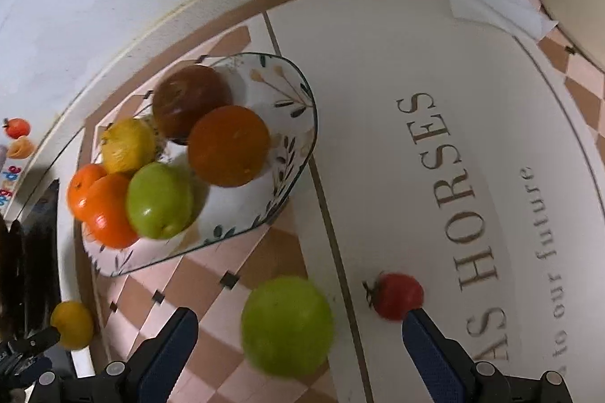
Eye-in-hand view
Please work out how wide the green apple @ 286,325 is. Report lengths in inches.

Around 2.1 inches.

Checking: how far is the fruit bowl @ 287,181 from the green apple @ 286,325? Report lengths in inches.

Around 3.4 inches.

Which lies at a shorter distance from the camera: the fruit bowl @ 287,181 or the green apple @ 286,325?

The green apple.

